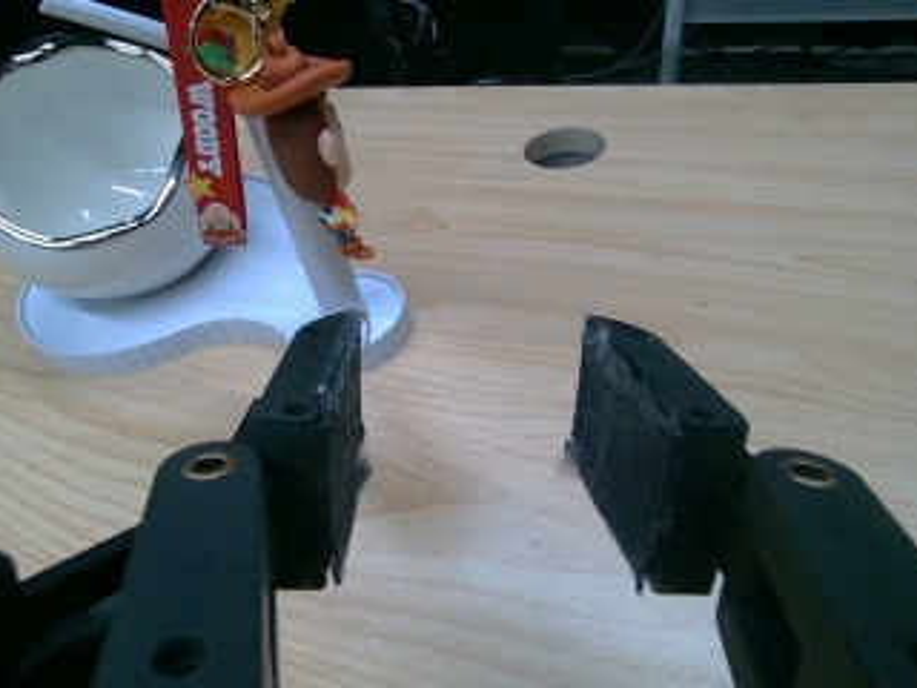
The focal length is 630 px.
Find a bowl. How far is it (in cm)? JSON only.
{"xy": [70, 164], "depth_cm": 34.7}
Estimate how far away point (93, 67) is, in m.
0.318
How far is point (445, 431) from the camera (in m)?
0.249
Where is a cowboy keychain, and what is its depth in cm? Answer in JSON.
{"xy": [279, 78], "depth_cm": 18.0}
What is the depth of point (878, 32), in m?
1.636
